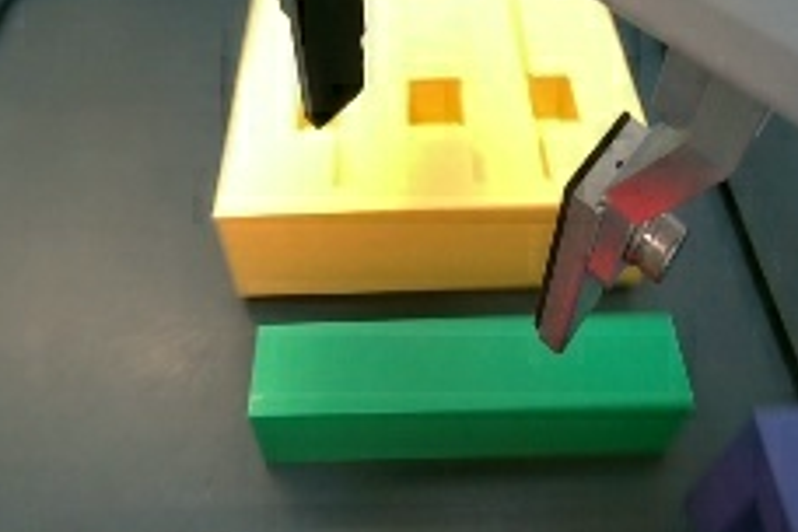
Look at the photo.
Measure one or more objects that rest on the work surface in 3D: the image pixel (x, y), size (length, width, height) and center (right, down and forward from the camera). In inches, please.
green rectangular block: [481, 386], [7.7, 1.6, 1.5], [1.3, 2.0, 10.3] in

